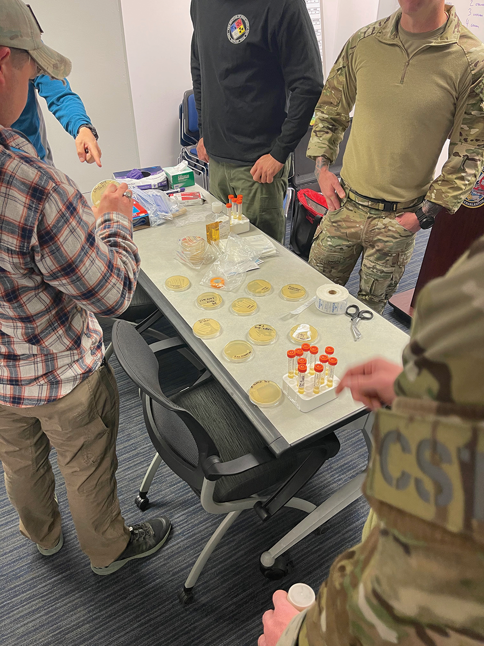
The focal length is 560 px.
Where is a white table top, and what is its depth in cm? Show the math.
Location: (266, 313)
Edges: (134, 240), (365, 410)
Size in the image = sqrt((365 - 134)**2 + (410 - 240)**2) = 287 px
Actual size ~ 91.3 cm
Distance from the camera = focal length * actual size / size in the image = 560 * 91.3 / 287 = 178.1 cm
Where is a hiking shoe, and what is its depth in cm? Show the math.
Location: (140, 543)
Edges: (96, 574), (169, 521)
Size in the image = sqrt((169 - 96)**2 + (574 - 521)**2) = 90 px
Actual size ~ 30.8 cm
Distance from the camera = focal length * actual size / size in the image = 560 * 30.8 / 90 = 191.6 cm
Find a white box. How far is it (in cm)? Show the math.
Location: (309, 394)
Edges: (283, 391), (336, 395)
Size in the image = sqrt((336 - 283)**2 + (395 - 391)**2) = 53 px
Actual size ~ 14.4 cm
Distance from the camera = focal length * actual size / size in the image = 560 * 14.4 / 53 = 152.2 cm
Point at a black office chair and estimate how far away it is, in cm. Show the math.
Location: (215, 444)
Edges: (112, 334), (282, 572)
Size in the image = sqrt((282 - 112)**2 + (572 - 334)**2) = 292 px
Actual size ~ 85.8 cm
Distance from the camera = focal length * actual size / size in the image = 560 * 85.8 / 292 = 164.5 cm
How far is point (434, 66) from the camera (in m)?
1.98
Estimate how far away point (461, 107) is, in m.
2.00
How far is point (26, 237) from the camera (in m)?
1.19
